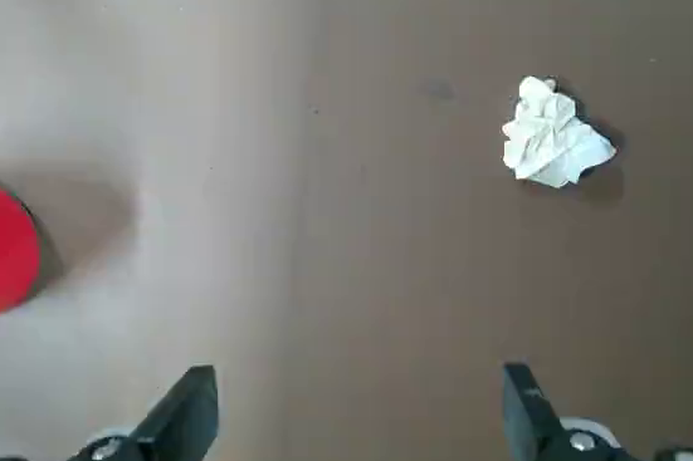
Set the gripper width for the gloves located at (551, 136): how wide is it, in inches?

4.3 inches.

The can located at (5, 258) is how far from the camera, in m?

0.574 metres.

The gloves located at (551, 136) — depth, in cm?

60.8 centimetres.

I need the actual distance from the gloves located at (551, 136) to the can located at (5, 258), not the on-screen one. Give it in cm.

67.6 centimetres.

